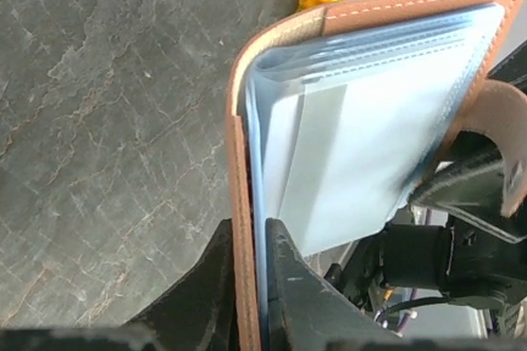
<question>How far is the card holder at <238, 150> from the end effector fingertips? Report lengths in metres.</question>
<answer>0.047</answer>
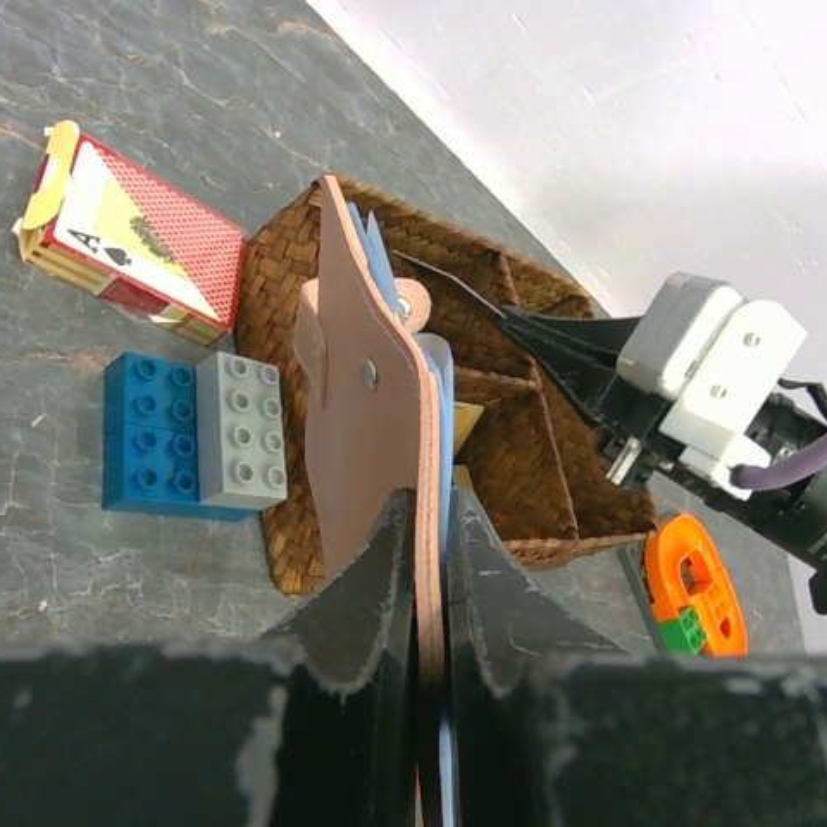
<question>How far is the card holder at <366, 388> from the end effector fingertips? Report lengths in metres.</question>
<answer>0.030</answer>
